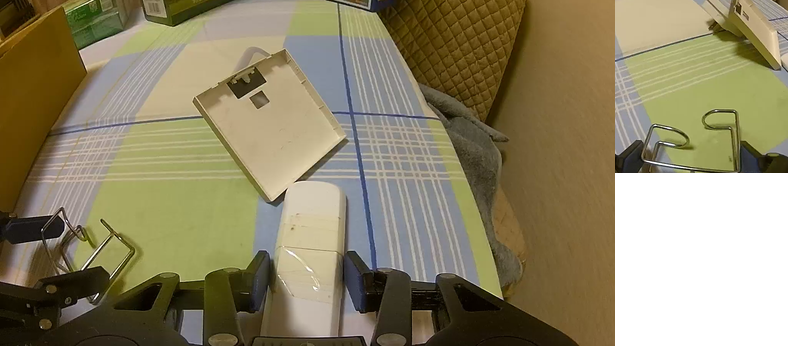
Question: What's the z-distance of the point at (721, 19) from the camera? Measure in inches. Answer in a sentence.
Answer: The estimated depth of the point at (721, 19) from the camera is 10.2 inches.

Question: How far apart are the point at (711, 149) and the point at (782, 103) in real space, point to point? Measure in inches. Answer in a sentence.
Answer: The segment joining the point at (711, 149) and the point at (782, 103) has a length of 3.7 inches.

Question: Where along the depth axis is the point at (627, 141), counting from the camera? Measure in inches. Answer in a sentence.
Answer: The picture puts the point at (627, 141) at a depth of 6.8 inches.

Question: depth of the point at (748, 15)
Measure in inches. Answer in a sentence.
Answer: The z-distance from the camera to the point at (748, 15) is 10.2 inches.

